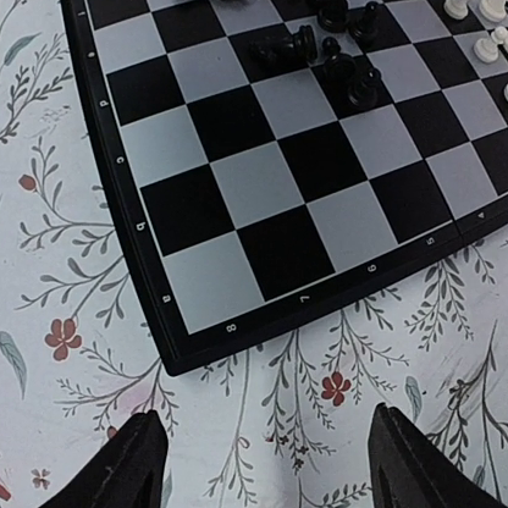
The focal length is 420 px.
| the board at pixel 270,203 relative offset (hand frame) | 0.4 cm right, 1.9 cm up, 9.8 cm forward. |
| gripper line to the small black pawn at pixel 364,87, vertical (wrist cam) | 6.4 cm up. |
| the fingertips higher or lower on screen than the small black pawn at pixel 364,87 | Lower. |
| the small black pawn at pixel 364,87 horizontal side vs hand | Right. |
